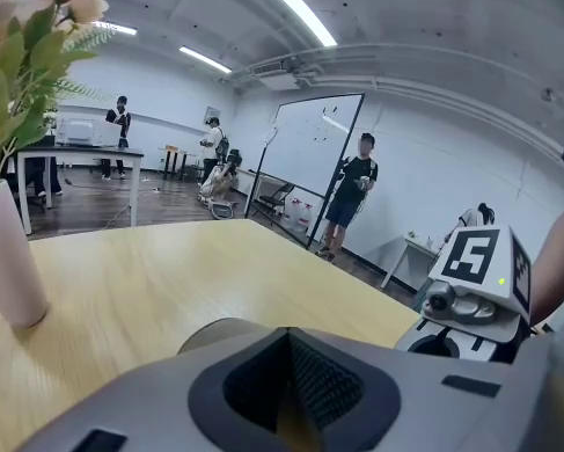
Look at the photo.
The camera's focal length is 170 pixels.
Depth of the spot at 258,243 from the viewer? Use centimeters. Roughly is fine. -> about 40 cm
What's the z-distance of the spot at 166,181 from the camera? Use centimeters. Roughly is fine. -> about 369 cm
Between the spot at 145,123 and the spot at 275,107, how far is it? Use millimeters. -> about 3364 mm
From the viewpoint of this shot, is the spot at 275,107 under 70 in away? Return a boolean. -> false
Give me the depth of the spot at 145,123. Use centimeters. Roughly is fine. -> about 357 cm
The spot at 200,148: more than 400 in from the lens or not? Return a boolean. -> false
